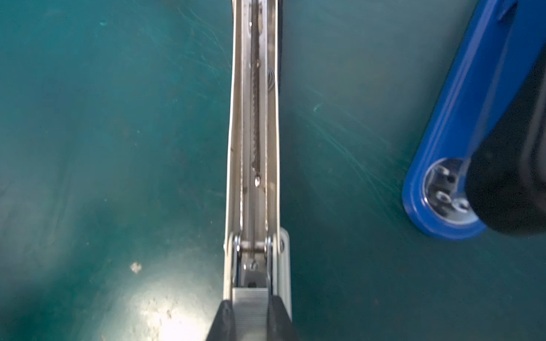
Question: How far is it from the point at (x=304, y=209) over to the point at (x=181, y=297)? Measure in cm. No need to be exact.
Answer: roughly 8 cm

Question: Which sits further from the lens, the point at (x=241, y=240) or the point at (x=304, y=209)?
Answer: the point at (x=304, y=209)

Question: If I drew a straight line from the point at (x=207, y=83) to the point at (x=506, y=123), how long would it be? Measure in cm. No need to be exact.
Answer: roughly 13 cm

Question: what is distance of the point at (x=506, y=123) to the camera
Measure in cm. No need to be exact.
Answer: roughly 9 cm

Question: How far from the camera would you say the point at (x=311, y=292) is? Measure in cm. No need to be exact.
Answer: roughly 13 cm

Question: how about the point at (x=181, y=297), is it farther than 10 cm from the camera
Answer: yes

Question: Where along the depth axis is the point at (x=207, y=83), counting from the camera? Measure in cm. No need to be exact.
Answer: roughly 14 cm

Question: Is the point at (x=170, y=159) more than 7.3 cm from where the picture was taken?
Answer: yes

